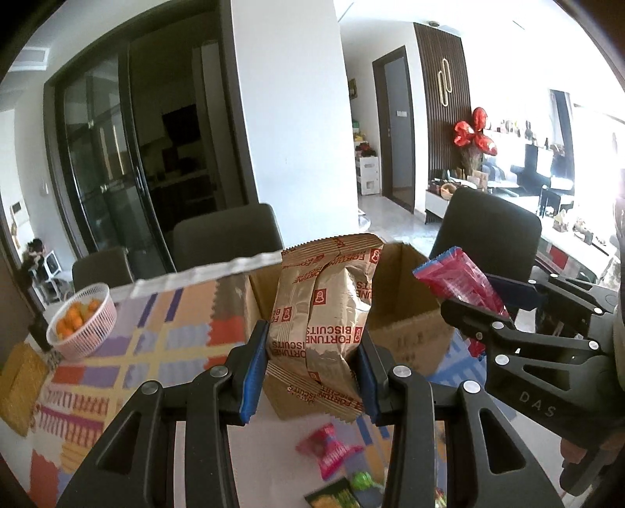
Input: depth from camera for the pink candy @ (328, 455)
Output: 19.6cm
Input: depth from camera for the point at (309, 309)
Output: 10.2cm
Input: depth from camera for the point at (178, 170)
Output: 289.0cm
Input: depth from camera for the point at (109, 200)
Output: 121.5cm
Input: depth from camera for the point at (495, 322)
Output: 10.0cm
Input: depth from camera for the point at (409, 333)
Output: 21.0cm
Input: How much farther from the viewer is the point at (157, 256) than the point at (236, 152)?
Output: 29.1cm
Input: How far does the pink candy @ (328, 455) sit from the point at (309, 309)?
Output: 20.6cm
